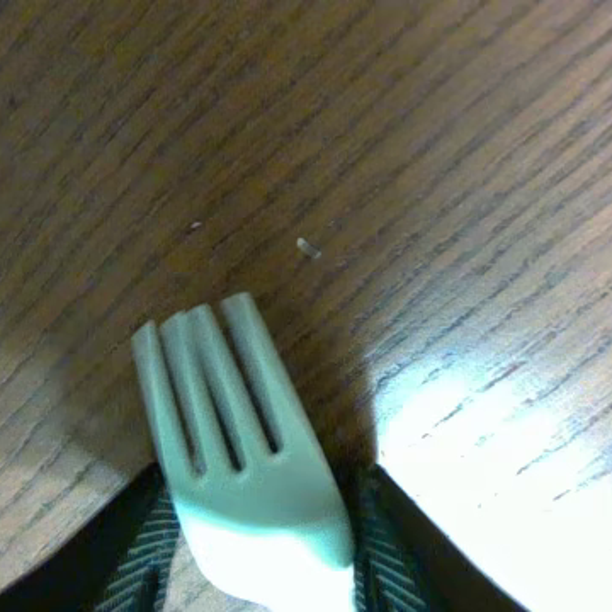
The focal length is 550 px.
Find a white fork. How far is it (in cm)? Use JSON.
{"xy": [260, 510], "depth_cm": 8.5}
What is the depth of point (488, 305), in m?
0.082
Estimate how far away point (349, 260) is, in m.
0.080
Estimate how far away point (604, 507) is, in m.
0.095
